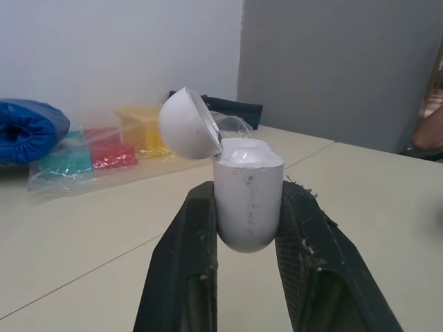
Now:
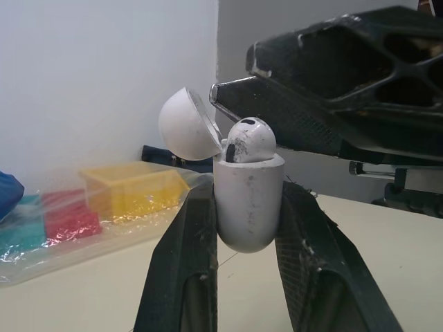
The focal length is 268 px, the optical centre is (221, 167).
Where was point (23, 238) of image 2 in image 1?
[78, 159]
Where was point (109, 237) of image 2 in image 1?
[147, 164]
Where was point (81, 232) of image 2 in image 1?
[123, 158]
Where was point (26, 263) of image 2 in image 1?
[82, 179]
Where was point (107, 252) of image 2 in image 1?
[146, 176]
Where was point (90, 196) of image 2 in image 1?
[127, 130]
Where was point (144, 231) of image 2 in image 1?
[177, 161]
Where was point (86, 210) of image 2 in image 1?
[126, 140]
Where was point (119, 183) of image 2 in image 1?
[154, 118]
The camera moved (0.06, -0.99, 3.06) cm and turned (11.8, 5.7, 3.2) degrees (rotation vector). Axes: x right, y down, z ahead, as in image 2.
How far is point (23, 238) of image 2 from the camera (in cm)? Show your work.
In image 1: (78, 159)
Lens distortion: small
With the camera's turn undone = (78, 159) rotated by (-11.8, -5.7, -3.2) degrees = (40, 225)
Shift in x = 40 - 23 = 17 px
Pixels from centre = 40 - 221 = -181 px
Depth = (focal length × move right - pixels from centre × move ahead) / shift = (268 × 0.06 - (-181) × 3.06) / 17 = (16.08 - (-553.86)) / 17 = 569.94 / 17 = 33.5 cm
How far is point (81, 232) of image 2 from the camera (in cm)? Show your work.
In image 1: (123, 158)
Lens distortion: small
With the camera's turn undone = (123, 158) rotated by (-11.8, -5.7, -3.2) degrees = (91, 221)
Shift in y = 221 - 232 = -11 px
Pixels from centre = 221 - 167 = 54 px
Depth = (focal length × move down - pixels from centre × move ahead) / shift = (268 × (-0.99) - 54 × 3.06) / (-11) = (-265.32 - 165.24) / (-11) = -430.56 / (-11) = 39.1 cm
